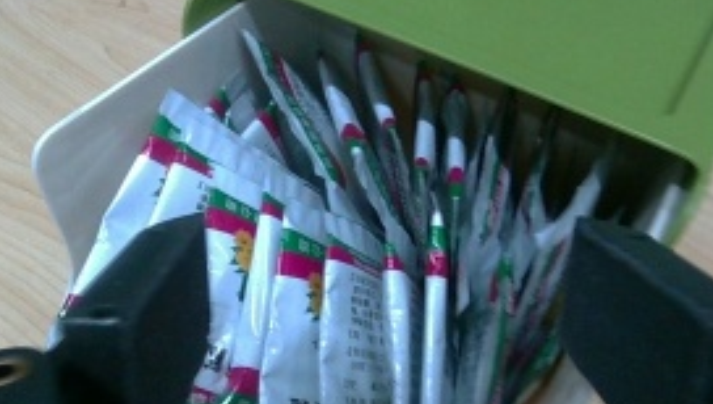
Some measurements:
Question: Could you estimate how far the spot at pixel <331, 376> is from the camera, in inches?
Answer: It's about 5.6 inches away.

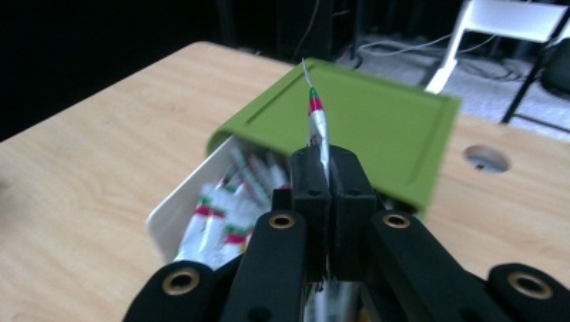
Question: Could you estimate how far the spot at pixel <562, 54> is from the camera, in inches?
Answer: It's about 35.7 inches away.

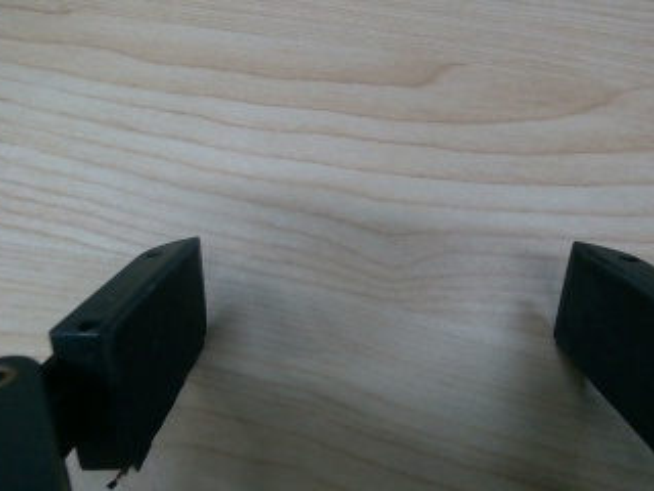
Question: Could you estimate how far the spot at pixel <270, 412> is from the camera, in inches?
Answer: It's about 3.8 inches away.

